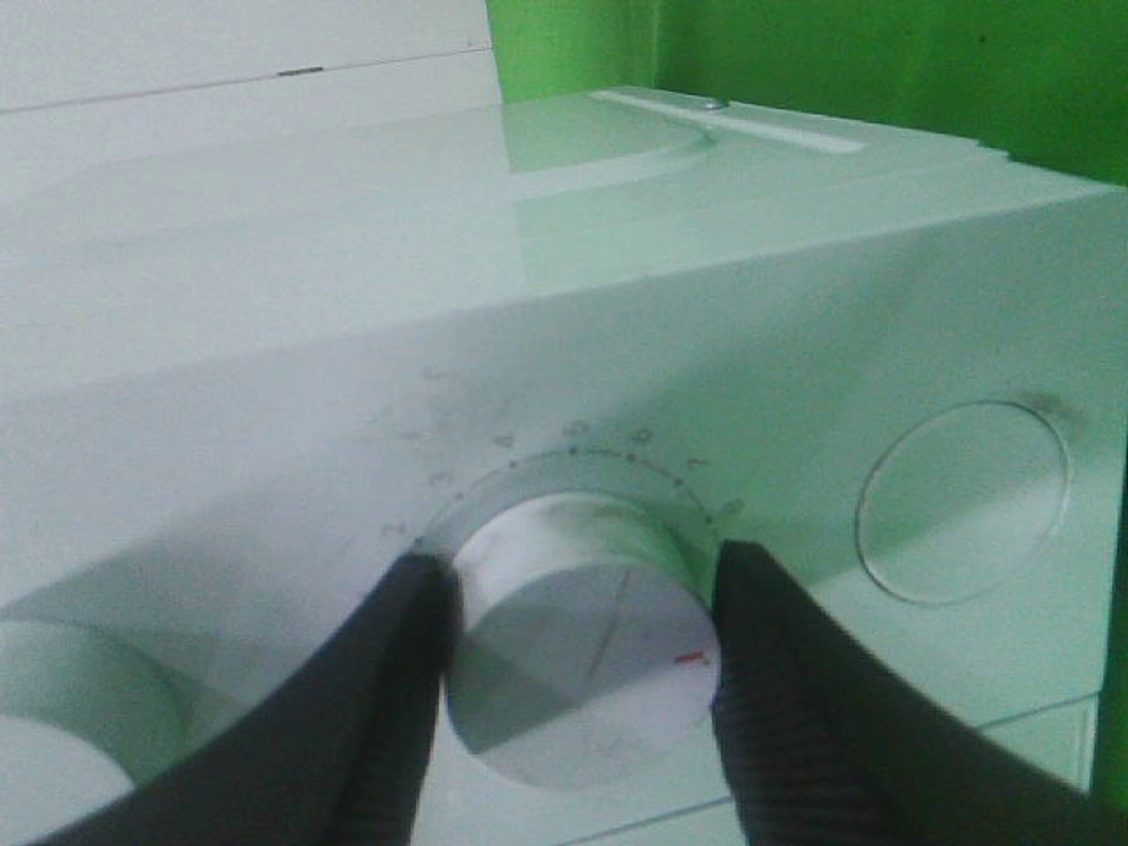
Query: Planning a pinch grasp: is the flat round disc narrower than the 8.4 cm finger gap?
Result: yes
Query: Let me know the depth of the flat round disc.
Result: around 13.3 cm
